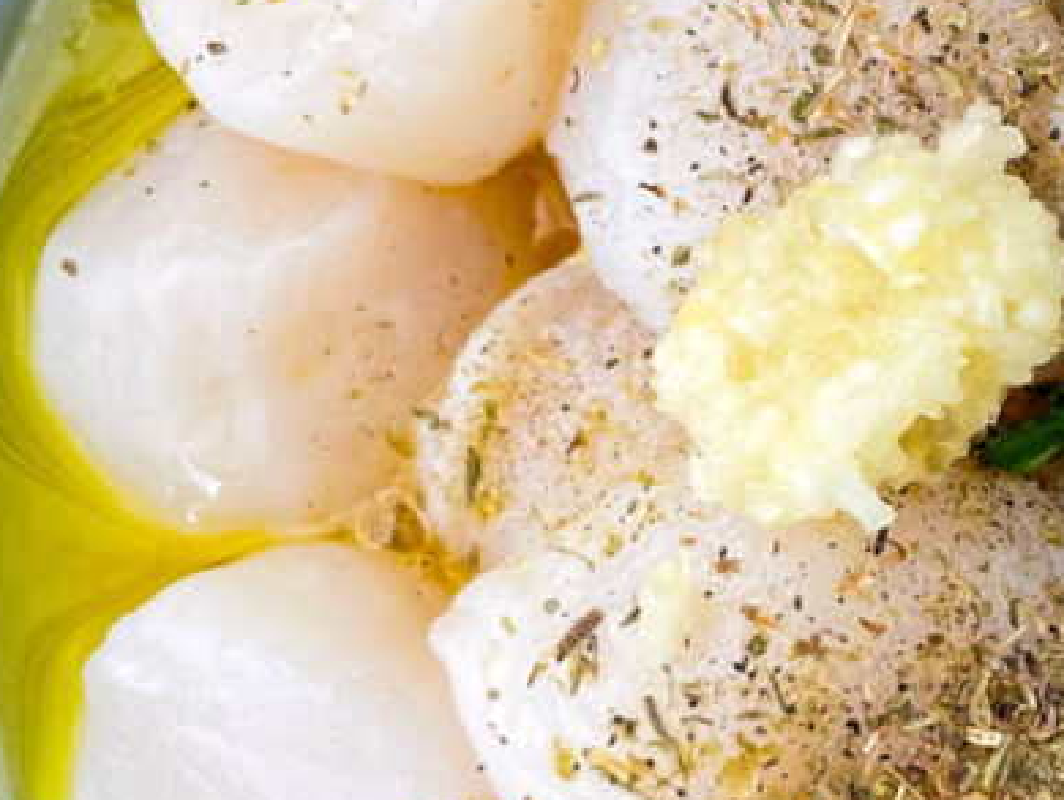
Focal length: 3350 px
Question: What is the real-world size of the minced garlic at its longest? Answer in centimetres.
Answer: 2.9 cm

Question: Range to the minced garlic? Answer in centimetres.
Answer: 20.9 cm

